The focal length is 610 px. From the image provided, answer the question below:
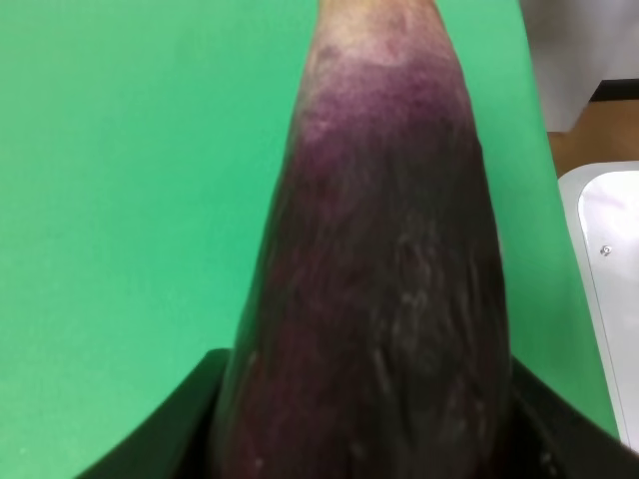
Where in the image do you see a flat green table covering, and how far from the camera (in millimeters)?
(131,180), 368 millimeters

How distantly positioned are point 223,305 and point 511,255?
0.541 feet

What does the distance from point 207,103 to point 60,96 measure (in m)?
0.09

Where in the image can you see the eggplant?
(389, 300)

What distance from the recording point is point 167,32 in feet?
1.33

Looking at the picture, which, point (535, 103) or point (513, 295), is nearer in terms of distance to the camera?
point (513, 295)

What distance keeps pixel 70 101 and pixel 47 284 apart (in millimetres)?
121

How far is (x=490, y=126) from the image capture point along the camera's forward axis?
14.81 inches

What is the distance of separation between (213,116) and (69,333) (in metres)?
0.15

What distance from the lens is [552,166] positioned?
0.37m

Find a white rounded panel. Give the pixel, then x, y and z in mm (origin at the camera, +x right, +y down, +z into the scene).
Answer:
[611, 259], at (214, 17, 447)

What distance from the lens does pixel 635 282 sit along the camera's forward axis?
1.452 ft

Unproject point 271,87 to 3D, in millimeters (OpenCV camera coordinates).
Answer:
(-30, -95, 389)

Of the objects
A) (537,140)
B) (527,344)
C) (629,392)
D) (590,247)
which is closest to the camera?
(527,344)

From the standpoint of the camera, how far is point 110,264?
34.9 cm

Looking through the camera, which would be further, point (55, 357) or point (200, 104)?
point (200, 104)

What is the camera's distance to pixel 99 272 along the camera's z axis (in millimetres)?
347

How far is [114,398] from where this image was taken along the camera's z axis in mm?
322

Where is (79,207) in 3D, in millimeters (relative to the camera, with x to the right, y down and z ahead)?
(-141, -17, 362)

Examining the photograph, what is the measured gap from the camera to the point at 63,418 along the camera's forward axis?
31.9cm
